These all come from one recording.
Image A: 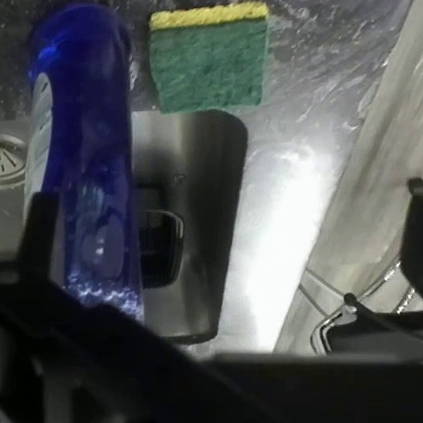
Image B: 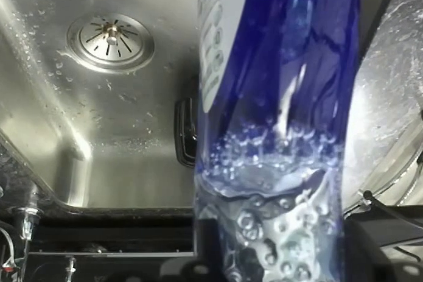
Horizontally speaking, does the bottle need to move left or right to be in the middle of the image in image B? left
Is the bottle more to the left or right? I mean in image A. left
